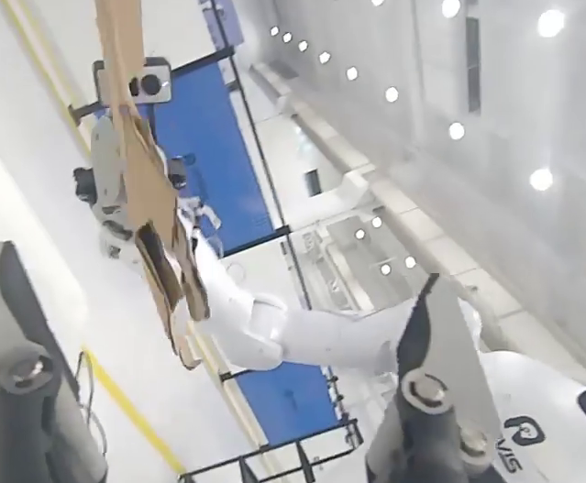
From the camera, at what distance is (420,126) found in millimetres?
5732

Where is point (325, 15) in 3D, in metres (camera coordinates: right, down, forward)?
(0.451, -3.239, 6.537)

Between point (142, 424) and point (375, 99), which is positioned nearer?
point (142, 424)

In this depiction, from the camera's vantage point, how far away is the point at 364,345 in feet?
2.08

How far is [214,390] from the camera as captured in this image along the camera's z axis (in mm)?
4012

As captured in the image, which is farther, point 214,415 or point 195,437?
point 214,415

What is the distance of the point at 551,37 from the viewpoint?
3.96m

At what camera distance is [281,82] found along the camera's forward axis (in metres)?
6.85

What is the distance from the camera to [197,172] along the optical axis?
319.1cm

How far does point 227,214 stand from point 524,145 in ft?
10.10

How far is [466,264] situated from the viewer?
575.8 cm

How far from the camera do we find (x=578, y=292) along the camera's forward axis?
461.7cm

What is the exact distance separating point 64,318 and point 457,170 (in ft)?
17.97

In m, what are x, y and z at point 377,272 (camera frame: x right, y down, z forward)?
(1.171, 0.443, 6.351)

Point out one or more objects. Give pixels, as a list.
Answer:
- carton [131, 145]

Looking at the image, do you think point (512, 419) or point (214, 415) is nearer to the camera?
point (512, 419)

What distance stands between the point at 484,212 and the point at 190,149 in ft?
12.16

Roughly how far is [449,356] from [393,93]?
247.44 inches
